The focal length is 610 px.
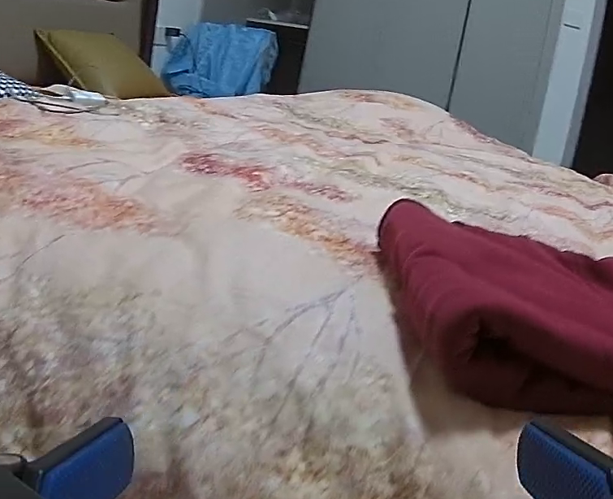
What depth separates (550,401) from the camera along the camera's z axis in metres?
0.32

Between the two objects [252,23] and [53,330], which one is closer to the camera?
[53,330]

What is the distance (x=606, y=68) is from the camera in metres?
3.94

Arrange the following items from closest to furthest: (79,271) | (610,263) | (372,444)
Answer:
(372,444) < (79,271) < (610,263)

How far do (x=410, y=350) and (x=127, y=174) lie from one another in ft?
1.32

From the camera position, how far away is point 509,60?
2.83 meters

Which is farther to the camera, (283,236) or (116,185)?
(116,185)

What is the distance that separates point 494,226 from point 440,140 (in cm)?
99.6

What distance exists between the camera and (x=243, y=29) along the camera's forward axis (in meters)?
2.80

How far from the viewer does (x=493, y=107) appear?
2911mm

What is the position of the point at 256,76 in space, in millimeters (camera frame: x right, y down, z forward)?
(-244, -830, 2803)

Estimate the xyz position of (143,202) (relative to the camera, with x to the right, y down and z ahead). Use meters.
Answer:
(-0.153, -0.044, 0.548)

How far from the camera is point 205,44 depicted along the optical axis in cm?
277.3

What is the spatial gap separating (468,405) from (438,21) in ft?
9.63

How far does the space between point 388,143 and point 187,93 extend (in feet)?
5.52

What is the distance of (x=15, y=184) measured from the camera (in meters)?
0.49

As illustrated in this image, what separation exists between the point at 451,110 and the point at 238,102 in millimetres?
1771

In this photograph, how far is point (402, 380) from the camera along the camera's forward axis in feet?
1.05

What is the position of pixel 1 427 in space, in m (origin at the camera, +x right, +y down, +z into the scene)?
(-0.172, 0.098, 0.295)

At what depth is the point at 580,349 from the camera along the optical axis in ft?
1.00

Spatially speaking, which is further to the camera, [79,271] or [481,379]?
[79,271]

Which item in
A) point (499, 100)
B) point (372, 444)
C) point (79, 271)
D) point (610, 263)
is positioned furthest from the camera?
point (499, 100)

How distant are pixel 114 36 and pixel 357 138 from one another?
1.06 meters
